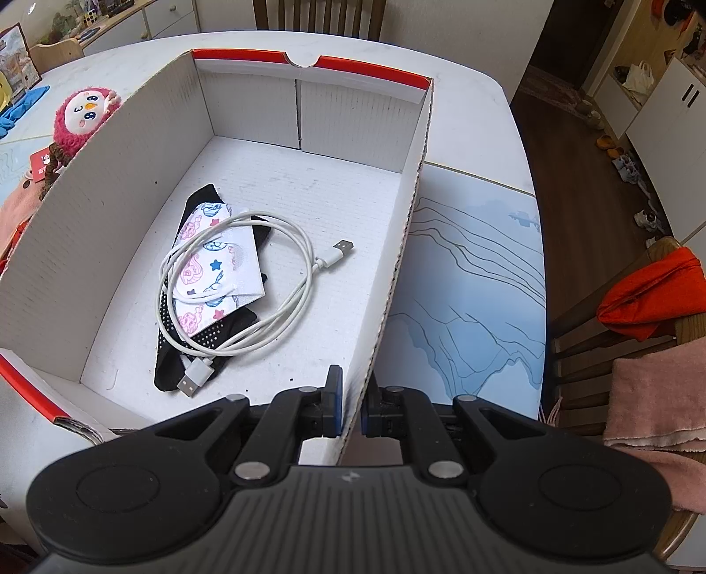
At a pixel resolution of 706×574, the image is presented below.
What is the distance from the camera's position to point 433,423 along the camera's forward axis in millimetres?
72

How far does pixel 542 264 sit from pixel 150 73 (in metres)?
0.62

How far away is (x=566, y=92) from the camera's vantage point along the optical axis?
1.91 meters

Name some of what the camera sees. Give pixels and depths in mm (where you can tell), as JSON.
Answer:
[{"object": "patterned mask", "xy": [220, 261], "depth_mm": 223}, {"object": "black dotted sock", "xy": [170, 370], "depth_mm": 198}, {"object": "box", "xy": [308, 212], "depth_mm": 266}, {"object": "white cable", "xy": [264, 282]}, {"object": "table", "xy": [477, 132], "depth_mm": 335}]

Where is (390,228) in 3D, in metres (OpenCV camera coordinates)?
(0.031, -0.049, 0.242)

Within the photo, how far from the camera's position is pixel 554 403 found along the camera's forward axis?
20.15 inches

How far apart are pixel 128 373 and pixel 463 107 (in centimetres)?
45.8

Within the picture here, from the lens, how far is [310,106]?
0.24 m

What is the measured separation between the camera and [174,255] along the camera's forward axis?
22.0 cm

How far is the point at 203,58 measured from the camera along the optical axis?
0.686 feet

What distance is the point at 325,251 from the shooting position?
0.820ft

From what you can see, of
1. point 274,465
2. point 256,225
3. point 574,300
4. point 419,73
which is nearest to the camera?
point 274,465

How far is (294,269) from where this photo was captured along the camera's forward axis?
24.3 centimetres

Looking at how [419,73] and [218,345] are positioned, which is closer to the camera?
[218,345]

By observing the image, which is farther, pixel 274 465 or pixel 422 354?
pixel 422 354

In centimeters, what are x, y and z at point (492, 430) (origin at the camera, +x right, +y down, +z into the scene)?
(3.3, 3.2, 6.7)

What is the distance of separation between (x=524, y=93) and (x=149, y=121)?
247.1 cm

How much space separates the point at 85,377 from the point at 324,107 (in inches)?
11.68
